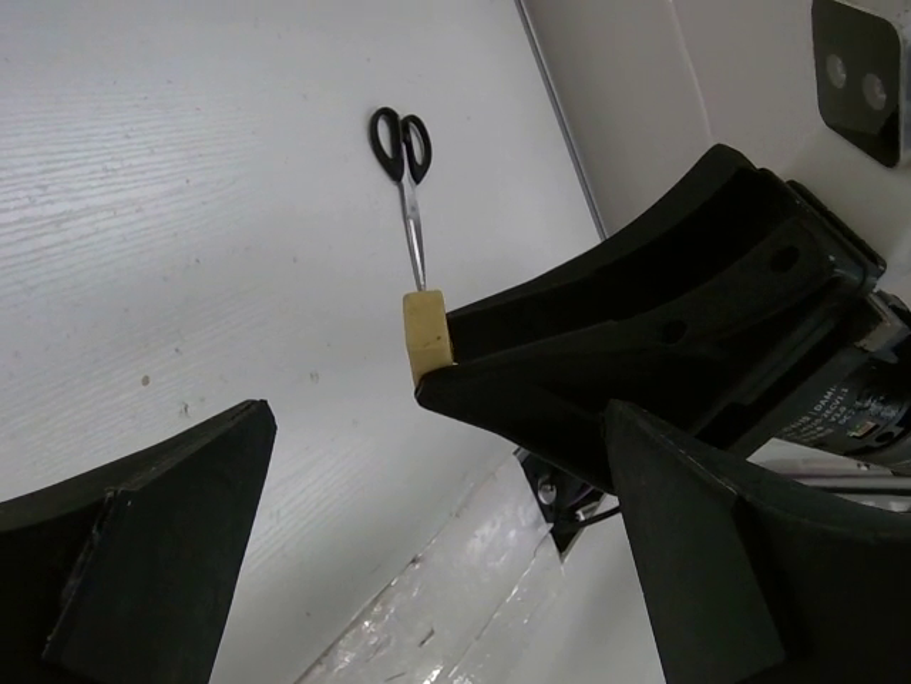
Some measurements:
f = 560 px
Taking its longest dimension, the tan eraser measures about 24 millimeters.
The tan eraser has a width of 13 millimeters.
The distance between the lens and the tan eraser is 171 millimeters.
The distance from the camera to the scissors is 479 millimeters.
